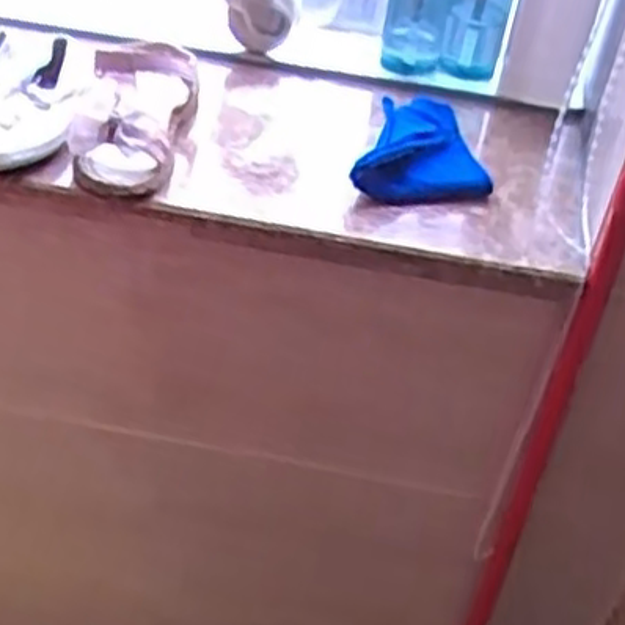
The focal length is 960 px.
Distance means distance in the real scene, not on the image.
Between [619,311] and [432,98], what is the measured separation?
278 millimetres

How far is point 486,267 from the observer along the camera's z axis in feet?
2.549

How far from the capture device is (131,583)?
1.214 m

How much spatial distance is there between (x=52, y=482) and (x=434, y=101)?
61.8 cm

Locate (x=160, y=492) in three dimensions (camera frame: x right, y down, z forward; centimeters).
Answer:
(-17.3, 20.5, 109.9)

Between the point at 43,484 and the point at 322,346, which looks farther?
the point at 43,484

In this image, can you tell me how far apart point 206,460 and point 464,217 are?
406mm

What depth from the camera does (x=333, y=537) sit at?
1.085m

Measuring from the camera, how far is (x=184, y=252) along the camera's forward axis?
0.818m

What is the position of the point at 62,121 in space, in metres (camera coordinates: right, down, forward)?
(-0.209, -0.159, 0.799)

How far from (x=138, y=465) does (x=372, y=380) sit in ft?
1.062

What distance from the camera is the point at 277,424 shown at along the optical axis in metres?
0.969

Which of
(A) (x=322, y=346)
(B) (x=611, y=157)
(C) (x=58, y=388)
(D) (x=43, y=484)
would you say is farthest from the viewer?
(D) (x=43, y=484)

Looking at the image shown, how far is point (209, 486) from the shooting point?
107.2 centimetres

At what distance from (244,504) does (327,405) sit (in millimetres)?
212

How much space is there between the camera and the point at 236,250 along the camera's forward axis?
31.71 inches

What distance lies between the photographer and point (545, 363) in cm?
83.6

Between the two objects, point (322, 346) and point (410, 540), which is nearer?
point (322, 346)

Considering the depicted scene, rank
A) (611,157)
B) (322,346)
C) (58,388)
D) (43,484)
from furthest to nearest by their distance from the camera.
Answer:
(43,484) → (58,388) → (322,346) → (611,157)

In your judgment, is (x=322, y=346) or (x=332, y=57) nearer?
(x=322, y=346)

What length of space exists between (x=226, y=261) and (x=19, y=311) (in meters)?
0.226

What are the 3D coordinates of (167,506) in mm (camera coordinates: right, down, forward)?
(-169, 225, 1116)

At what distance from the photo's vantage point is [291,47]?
1021mm
